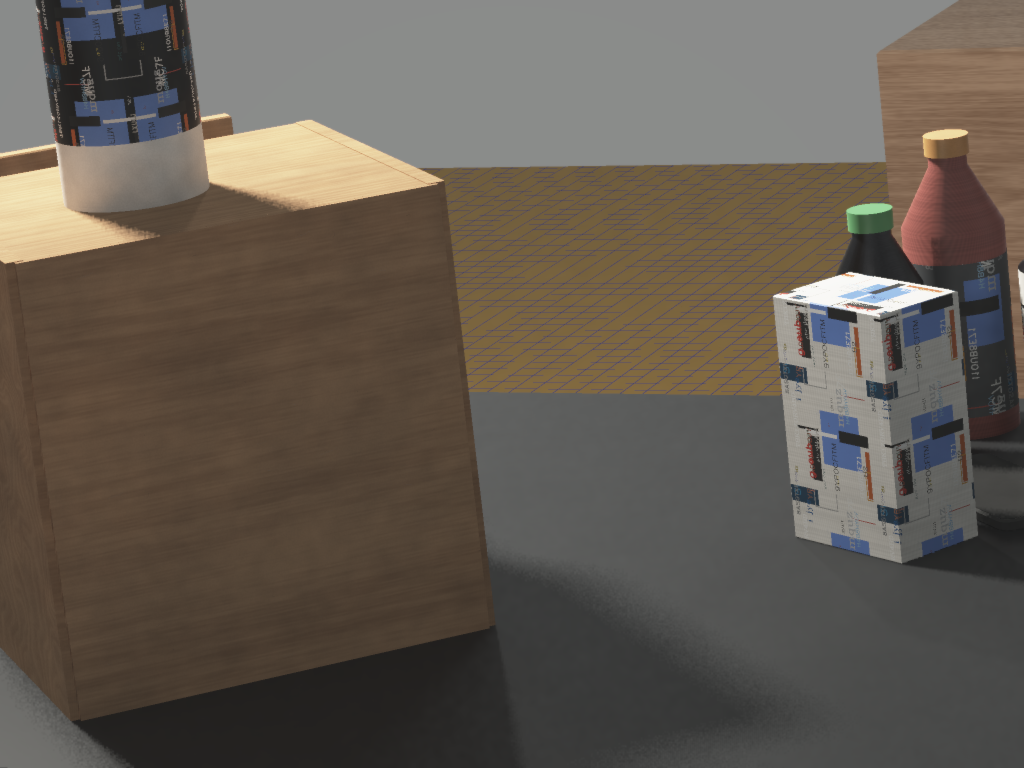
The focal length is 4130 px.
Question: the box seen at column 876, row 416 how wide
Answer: ~12 centimetres

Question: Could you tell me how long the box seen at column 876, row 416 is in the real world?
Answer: ~18 centimetres

